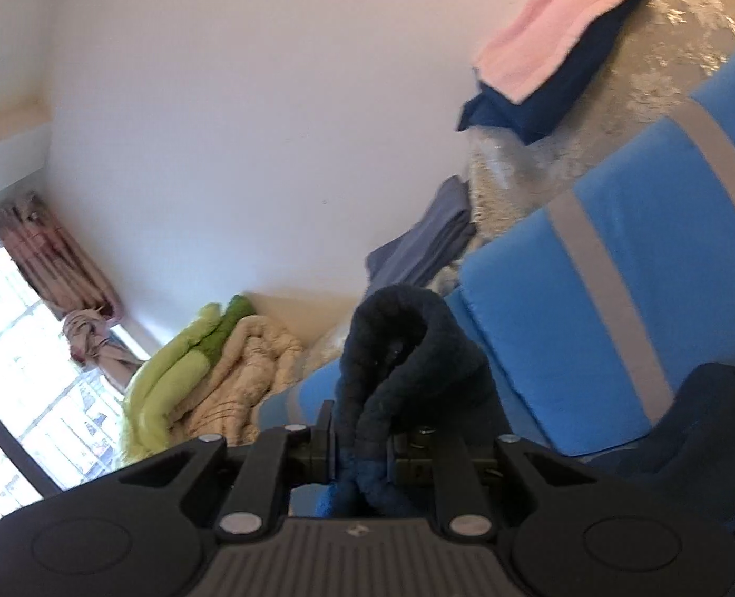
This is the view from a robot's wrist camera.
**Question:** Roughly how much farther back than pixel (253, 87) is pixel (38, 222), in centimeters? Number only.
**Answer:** 57.3

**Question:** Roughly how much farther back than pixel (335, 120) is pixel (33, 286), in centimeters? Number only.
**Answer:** 49.5

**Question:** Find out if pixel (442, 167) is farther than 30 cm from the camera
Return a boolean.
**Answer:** True

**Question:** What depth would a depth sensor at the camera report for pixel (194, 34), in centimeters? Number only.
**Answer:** 75.5

